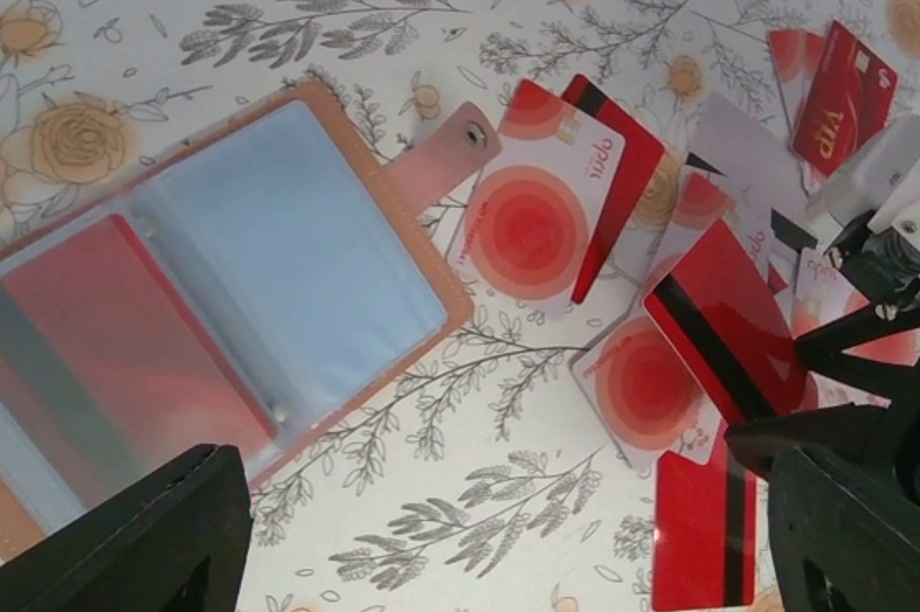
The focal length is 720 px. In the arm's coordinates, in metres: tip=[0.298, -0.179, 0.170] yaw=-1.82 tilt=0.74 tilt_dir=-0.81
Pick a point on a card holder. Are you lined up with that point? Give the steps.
Card holder: pixel (200, 314)
Where the gripper would land if lowered straight down: (309, 408)
Error right in the image ≈ -0.035 m
Error up in the image ≈ 0.030 m
Image right, in the arm's axes = (cos(yaw), sin(yaw)) = (cos(-1.82), sin(-1.82)) = (-0.247, -0.969)
Image up, in the arm's axes = (-sin(yaw), cos(yaw)) = (0.969, -0.247)
Move = error right · image right + error up · image up = -0.035 · (-0.247, -0.969) + 0.030 · (0.969, -0.247) = (0.038, 0.027) m
Target = tip + move = (0.298, -0.179) + (0.038, 0.027) = (0.336, -0.152) m
Length of the move = √(0.038² + 0.027²) = 0.047 m
Lined up (within 0.02 m)? 0.047 ≥ 0.02, so no
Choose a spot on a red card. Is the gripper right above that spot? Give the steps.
Red card: pixel (853, 86)
Where the gripper would land if lowered straight down: (309, 408)
Error right in the image ≈ 0.277 m
Error up in the image ≈ 0.154 m
Image right, in the arm's axes = (cos(yaw), sin(yaw)) = (cos(-1.82), sin(-1.82)) = (-0.247, -0.969)
Image up, in the arm's axes = (-sin(yaw), cos(yaw)) = (0.969, -0.247)
Move = error right · image right + error up · image up = 0.277 · (-0.247, -0.969) + 0.154 · (0.969, -0.247) = (0.081, -0.306) m
Target = tip + move = (0.298, -0.179) + (0.081, -0.306) = (0.379, -0.485) m
Length of the move = √(0.081² + (-0.306)²) = 0.317 m
Lined up (within 0.02 m)? 0.317 ≥ 0.02, so no
